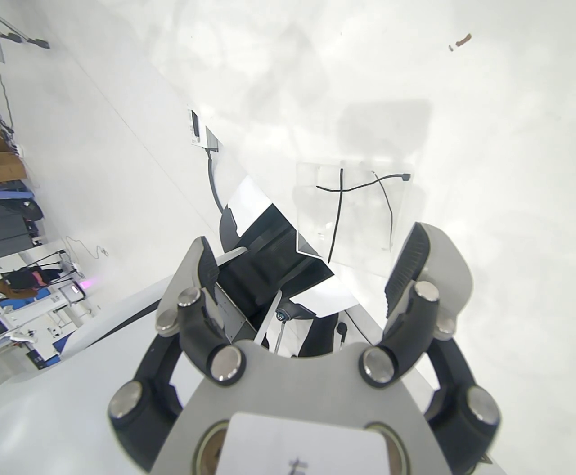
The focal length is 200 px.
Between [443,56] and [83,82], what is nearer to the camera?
[443,56]

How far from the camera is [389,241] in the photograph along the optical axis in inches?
8.08

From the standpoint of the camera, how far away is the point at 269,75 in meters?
0.198

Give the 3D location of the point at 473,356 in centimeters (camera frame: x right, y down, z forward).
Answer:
(17.6, 14.1, 21.0)

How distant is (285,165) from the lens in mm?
226

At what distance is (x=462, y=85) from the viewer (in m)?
0.141

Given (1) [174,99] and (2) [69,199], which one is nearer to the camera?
(1) [174,99]

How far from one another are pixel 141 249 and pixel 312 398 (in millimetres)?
2624

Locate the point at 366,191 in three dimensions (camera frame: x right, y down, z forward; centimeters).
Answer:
(6.0, -3.0, 19.7)

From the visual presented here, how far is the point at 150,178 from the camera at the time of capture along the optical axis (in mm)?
1542

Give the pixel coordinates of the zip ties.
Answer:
[338, 214]

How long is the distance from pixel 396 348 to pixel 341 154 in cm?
17.0

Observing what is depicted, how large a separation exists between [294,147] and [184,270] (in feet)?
0.539

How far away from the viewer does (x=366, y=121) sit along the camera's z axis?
0.175m

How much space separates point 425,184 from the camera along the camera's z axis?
0.173 m

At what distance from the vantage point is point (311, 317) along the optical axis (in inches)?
31.56

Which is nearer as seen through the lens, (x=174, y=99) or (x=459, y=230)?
(x=459, y=230)

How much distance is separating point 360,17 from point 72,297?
5.639 metres
